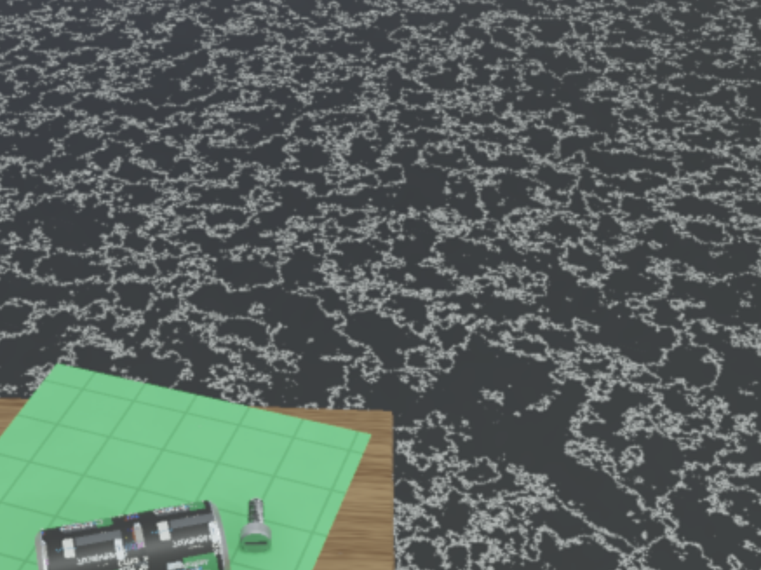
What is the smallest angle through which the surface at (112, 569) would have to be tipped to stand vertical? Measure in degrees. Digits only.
46

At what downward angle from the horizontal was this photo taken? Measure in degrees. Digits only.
35

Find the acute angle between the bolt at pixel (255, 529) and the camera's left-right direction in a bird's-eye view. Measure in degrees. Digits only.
86

